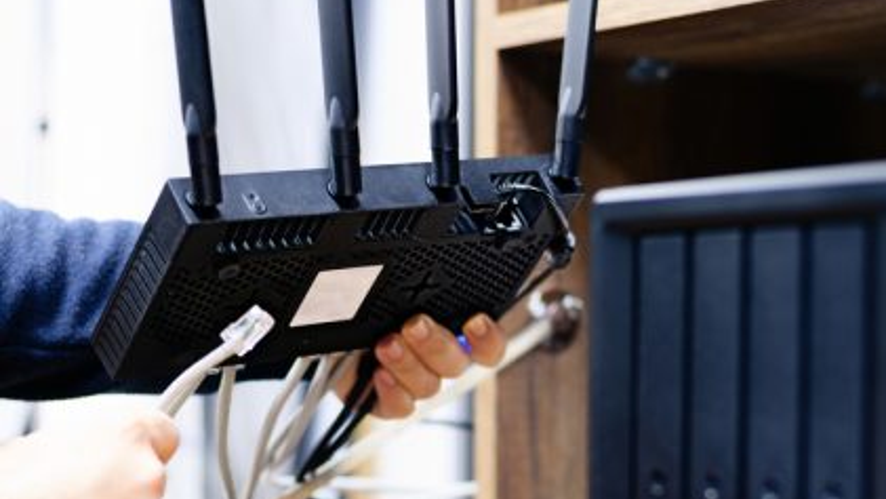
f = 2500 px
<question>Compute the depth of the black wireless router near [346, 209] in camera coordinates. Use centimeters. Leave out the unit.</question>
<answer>121.3</answer>
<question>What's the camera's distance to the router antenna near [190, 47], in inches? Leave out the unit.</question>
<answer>45.8</answer>
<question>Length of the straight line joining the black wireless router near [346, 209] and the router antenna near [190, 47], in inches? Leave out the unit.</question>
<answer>4.4</answer>
